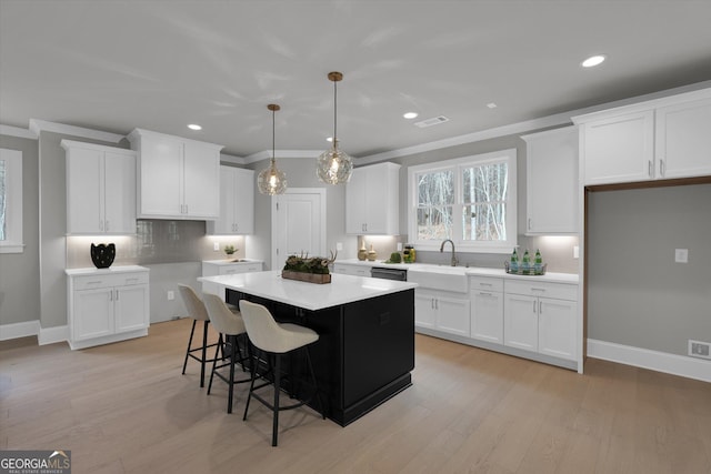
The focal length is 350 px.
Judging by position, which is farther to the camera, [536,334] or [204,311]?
[536,334]

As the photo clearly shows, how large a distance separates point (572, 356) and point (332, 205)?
12.7ft

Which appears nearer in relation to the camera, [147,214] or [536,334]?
[536,334]

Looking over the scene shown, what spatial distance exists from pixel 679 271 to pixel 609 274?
0.55 metres

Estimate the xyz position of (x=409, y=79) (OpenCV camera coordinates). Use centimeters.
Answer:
(48, -139, 306)

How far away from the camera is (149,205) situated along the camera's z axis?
462 cm

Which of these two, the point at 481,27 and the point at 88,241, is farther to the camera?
the point at 88,241

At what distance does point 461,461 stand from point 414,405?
2.22 ft

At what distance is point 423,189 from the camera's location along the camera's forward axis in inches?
210

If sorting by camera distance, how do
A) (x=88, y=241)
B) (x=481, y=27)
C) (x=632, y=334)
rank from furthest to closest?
1. (x=88, y=241)
2. (x=632, y=334)
3. (x=481, y=27)

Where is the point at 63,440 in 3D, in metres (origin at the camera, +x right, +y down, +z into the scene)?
(-1.96, 1.37, 2.33)

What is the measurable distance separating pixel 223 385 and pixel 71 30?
2939 mm

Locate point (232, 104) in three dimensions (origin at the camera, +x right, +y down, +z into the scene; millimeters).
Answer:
(-1300, -1400, 3668)

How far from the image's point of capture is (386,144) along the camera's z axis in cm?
529

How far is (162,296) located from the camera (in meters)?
5.31

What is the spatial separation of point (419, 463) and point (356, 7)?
2.79 m

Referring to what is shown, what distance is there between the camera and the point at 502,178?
4488 mm

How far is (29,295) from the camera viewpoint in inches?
180

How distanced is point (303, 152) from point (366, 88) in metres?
2.61

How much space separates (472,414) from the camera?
264 centimetres

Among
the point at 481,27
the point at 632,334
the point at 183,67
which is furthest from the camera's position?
the point at 632,334

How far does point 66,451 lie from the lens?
222cm

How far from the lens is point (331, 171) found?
2986 mm
